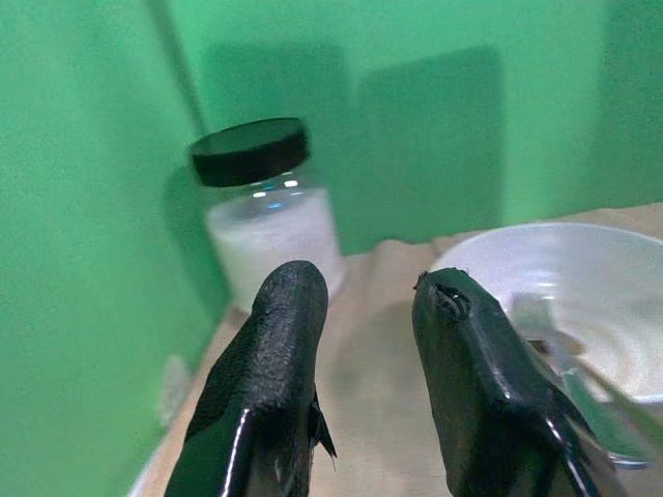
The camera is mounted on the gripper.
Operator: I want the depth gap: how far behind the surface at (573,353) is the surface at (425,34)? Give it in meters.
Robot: 0.080 metres
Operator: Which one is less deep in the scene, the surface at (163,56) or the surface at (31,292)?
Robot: the surface at (31,292)
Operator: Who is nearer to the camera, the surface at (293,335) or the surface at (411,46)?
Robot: the surface at (293,335)
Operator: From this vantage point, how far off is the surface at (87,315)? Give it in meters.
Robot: 0.244 metres
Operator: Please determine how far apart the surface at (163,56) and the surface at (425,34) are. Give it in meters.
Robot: 0.216 metres
